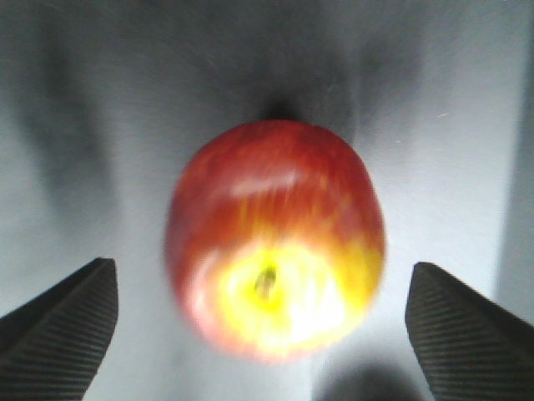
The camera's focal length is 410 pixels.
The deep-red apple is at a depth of 0.110 meters.
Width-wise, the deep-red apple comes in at 0.067 meters.
